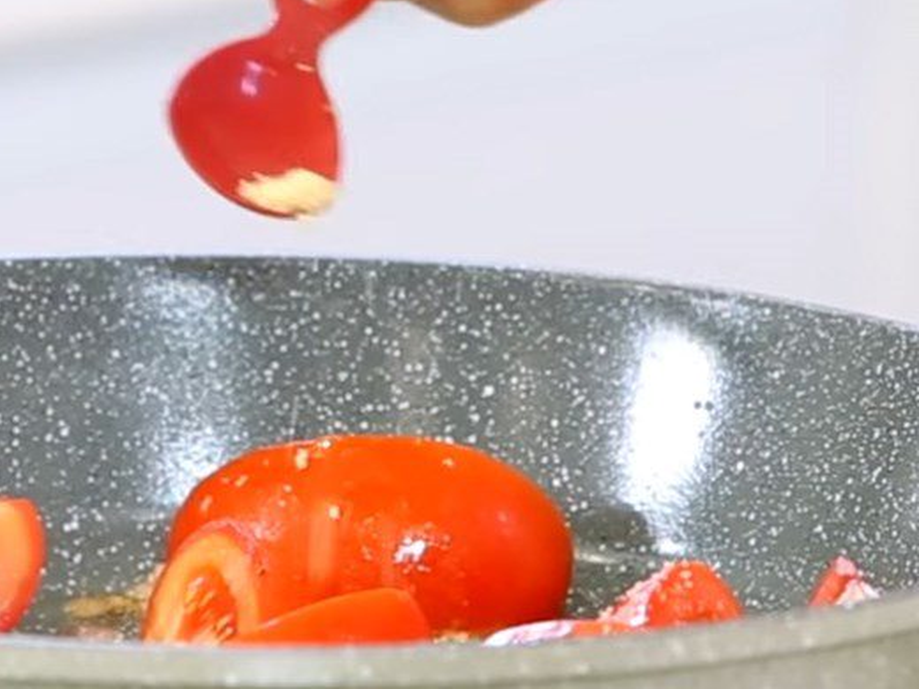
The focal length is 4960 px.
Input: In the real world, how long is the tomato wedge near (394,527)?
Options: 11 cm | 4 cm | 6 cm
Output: 6 cm
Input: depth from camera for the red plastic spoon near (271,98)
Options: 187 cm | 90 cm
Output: 90 cm
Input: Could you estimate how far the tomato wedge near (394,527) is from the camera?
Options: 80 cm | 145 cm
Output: 80 cm
